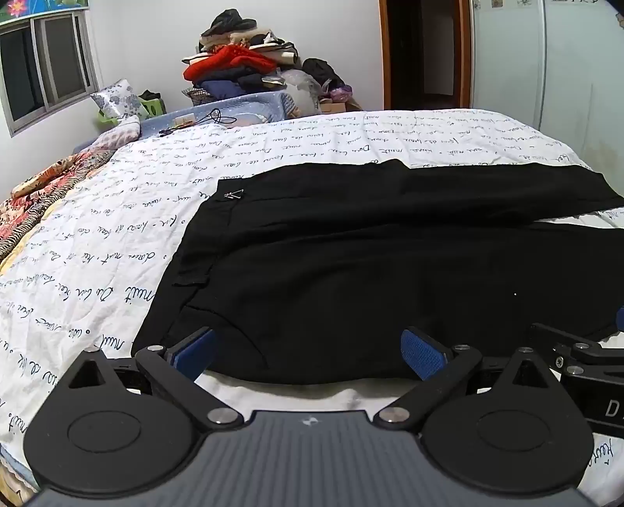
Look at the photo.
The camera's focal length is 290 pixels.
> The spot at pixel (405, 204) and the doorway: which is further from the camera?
The doorway
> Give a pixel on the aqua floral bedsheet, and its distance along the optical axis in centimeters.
No aqua floral bedsheet visible
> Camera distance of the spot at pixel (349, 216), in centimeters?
Approx. 31.1 cm
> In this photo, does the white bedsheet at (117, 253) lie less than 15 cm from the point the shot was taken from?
No
